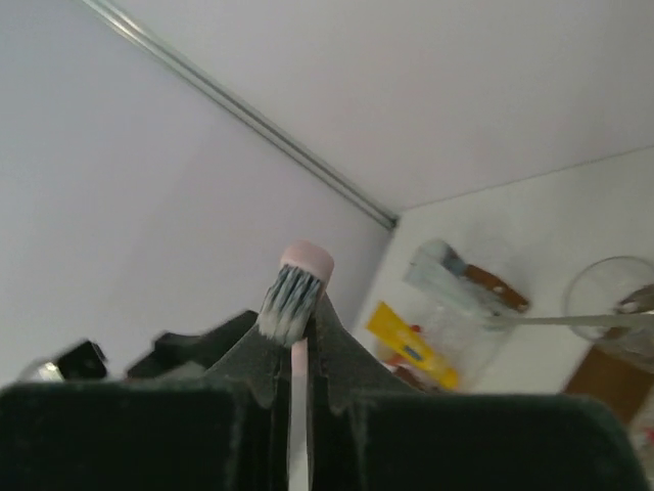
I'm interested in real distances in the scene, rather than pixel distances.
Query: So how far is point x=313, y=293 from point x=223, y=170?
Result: 81.2 centimeters
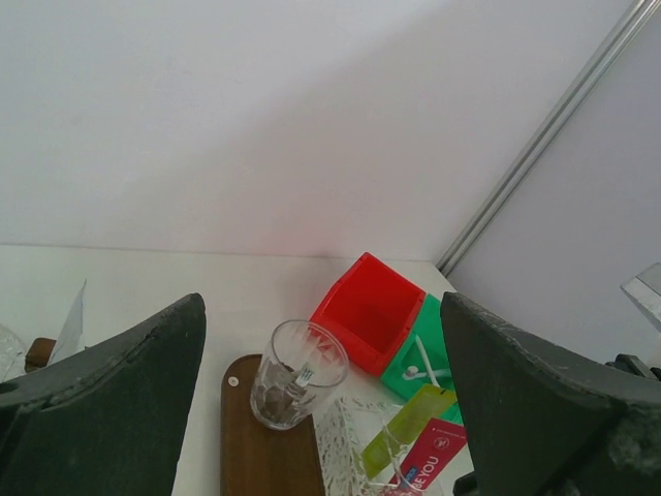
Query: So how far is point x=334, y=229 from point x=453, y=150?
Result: 25.2 centimeters
